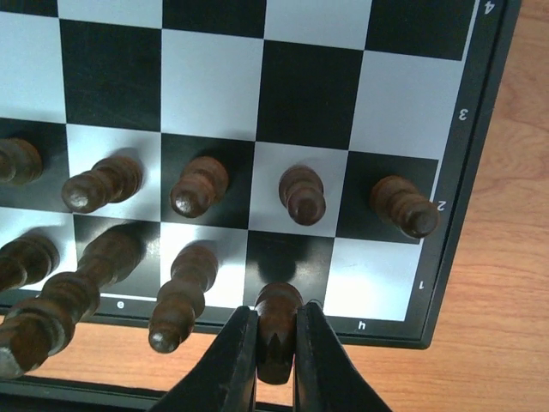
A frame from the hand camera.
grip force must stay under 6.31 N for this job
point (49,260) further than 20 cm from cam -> no
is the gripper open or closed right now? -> closed on a dark brown piece
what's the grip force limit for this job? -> 6.31 N
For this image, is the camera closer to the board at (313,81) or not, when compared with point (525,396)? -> yes
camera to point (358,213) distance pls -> approx. 12.0 cm
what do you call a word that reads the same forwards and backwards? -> it's called a palindrome.
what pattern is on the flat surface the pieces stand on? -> black and white checks
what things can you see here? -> chessboard, brown chess pieces, wooden surface, black gripper fingers
